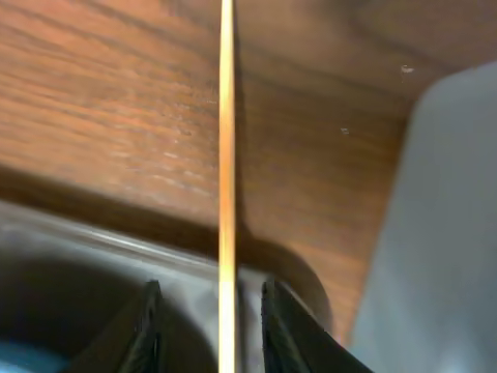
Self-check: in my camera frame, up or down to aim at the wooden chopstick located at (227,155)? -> Up.
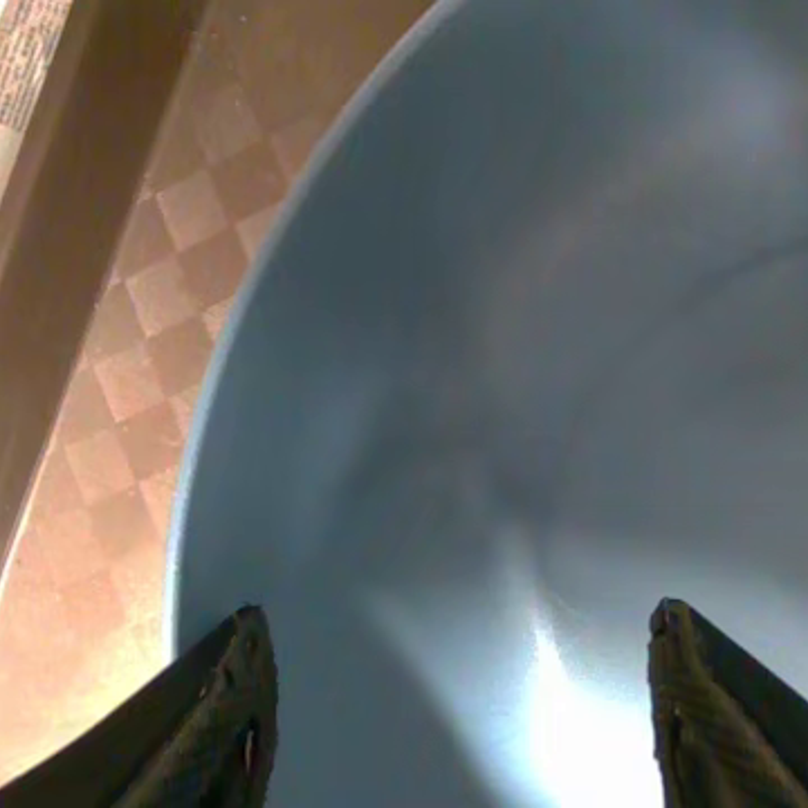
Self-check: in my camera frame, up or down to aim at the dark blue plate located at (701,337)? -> Up.
